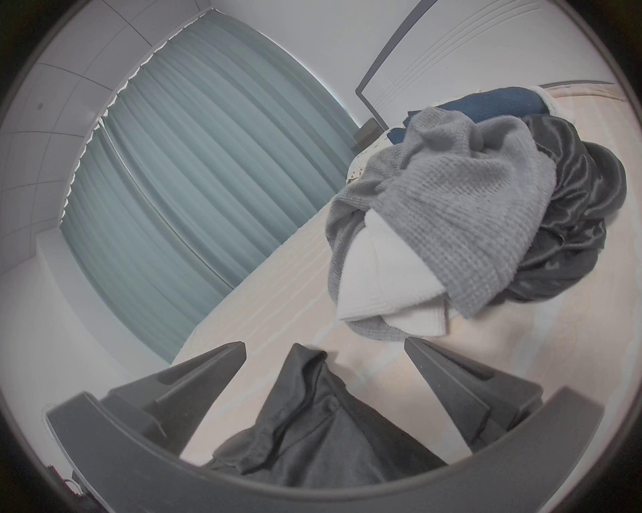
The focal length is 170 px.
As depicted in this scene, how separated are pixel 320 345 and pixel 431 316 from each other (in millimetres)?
114

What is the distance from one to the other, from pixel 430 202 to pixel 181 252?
1.70 metres

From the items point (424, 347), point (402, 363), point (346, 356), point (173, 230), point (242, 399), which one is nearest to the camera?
point (424, 347)

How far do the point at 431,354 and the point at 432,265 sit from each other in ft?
0.14

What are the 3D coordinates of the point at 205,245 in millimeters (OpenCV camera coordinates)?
(-943, -88, 1264)

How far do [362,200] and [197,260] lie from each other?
1.55 meters

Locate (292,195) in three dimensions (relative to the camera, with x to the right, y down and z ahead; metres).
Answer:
(-0.216, -0.463, 1.261)

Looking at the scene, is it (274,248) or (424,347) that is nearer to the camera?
(424,347)

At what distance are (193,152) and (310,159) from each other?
93.6 cm

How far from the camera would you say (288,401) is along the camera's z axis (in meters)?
0.11

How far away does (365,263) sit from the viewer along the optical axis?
0.398 feet

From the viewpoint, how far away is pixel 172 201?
1105 millimetres

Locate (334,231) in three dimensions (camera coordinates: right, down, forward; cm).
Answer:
(1.6, -2.9, 19.8)

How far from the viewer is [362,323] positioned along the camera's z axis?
0.452 feet

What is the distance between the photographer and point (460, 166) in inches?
2.61

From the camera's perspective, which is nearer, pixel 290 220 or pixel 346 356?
pixel 346 356

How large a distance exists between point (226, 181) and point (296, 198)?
55.7 centimetres

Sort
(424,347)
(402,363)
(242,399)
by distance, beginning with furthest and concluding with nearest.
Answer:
1. (242,399)
2. (402,363)
3. (424,347)

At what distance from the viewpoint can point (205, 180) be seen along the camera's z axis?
3.653 ft

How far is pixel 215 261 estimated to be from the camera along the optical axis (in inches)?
51.72

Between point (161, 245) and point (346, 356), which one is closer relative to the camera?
point (346, 356)

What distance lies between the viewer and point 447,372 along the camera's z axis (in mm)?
51

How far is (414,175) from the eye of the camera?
0.275 feet
